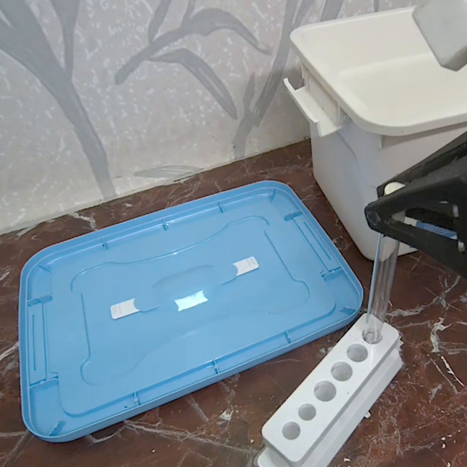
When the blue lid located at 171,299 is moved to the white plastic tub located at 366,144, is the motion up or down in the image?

up

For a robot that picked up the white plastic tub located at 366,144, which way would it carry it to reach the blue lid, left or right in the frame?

left

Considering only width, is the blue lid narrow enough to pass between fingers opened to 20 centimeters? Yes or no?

no

